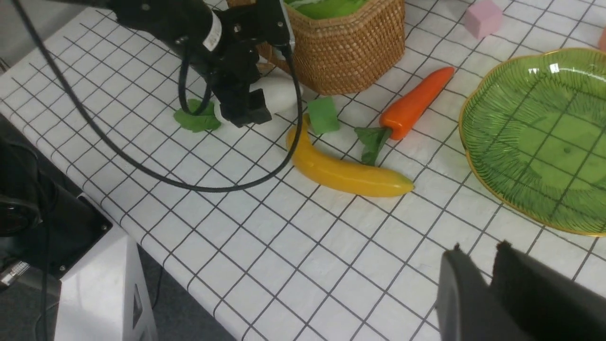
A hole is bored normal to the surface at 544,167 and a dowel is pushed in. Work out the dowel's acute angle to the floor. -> ~90°
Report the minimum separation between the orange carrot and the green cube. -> ~59 mm
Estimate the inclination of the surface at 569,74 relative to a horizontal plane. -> ~61°
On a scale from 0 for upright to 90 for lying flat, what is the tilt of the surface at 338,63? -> ~2°
